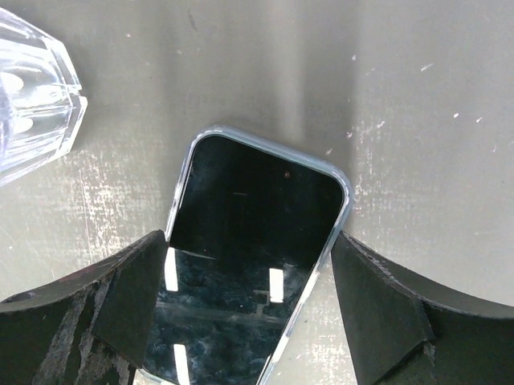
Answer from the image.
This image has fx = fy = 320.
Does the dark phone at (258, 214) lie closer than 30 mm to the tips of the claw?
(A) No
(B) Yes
B
